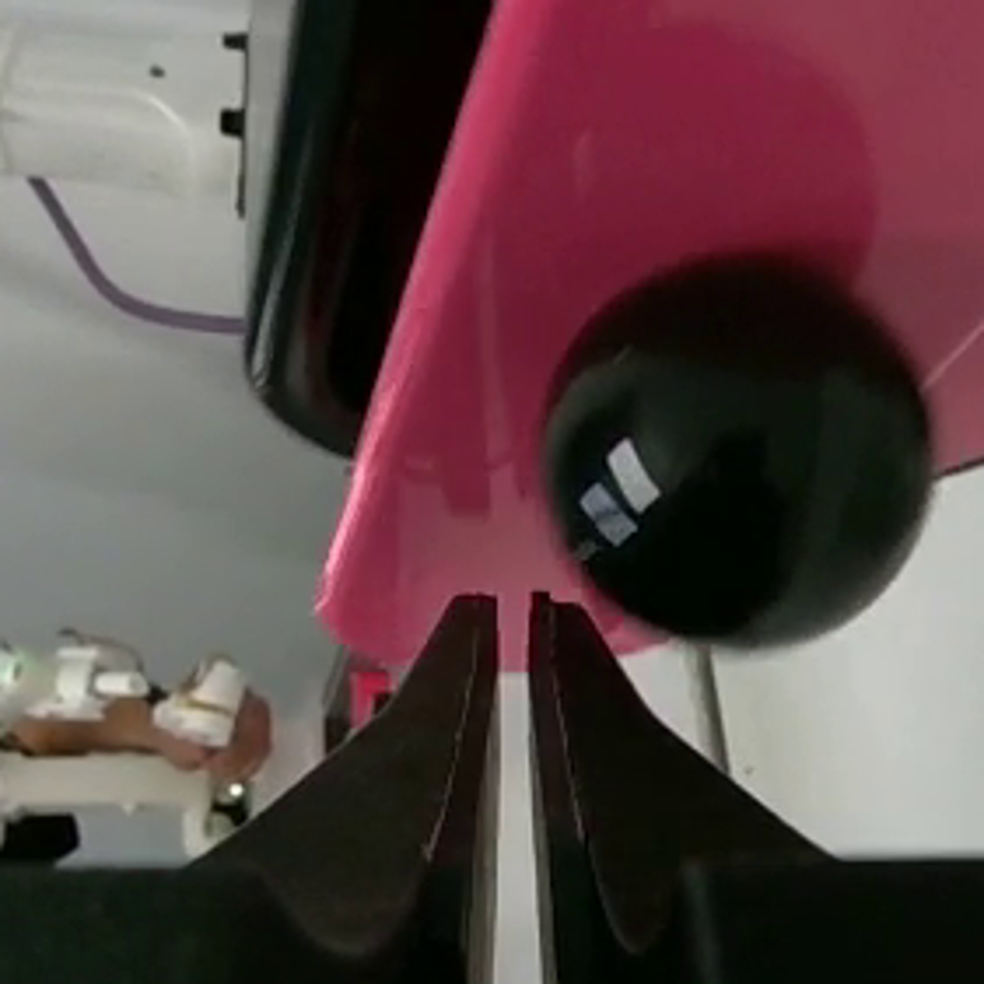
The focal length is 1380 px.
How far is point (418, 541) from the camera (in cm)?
14.9
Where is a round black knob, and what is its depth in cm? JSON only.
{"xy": [740, 435], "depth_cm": 9.8}
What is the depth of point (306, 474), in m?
1.60
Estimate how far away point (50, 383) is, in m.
1.42
